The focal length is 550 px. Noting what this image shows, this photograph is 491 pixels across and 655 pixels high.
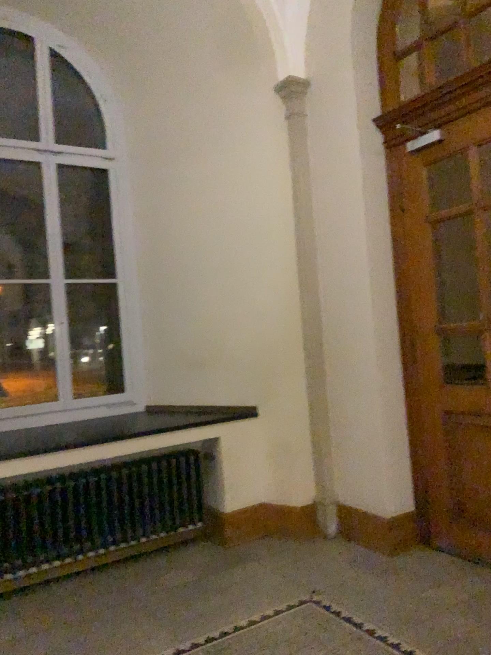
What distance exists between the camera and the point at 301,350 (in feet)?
13.1

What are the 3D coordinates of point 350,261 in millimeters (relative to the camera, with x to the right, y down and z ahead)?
(721, -404, 3730)

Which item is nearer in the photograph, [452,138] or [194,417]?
[452,138]

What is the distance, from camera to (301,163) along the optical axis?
159 inches

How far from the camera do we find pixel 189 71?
4336mm

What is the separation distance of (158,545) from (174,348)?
5.00ft

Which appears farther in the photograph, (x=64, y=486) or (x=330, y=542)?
(x=330, y=542)

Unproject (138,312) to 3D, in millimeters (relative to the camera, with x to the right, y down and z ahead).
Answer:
(-910, -70, 4695)

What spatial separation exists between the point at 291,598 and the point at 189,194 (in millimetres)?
3005

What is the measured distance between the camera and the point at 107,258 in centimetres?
468

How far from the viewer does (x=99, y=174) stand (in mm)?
4719

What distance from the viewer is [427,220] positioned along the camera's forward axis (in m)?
3.49

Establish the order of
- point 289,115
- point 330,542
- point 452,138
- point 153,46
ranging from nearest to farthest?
point 452,138, point 330,542, point 289,115, point 153,46

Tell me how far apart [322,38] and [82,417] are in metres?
3.34

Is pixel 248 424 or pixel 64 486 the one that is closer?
pixel 64 486

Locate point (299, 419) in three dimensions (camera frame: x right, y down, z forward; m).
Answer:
(0.40, 0.72, 3.97)

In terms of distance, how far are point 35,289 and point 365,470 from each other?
2.85 m

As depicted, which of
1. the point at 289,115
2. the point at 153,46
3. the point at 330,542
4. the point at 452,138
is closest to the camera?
the point at 452,138

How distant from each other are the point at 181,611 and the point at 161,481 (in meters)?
0.99

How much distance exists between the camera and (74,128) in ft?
15.1

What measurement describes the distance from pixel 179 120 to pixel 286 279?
1.64 metres

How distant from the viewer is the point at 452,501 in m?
3.41

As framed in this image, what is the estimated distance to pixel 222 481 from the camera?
13.0 feet
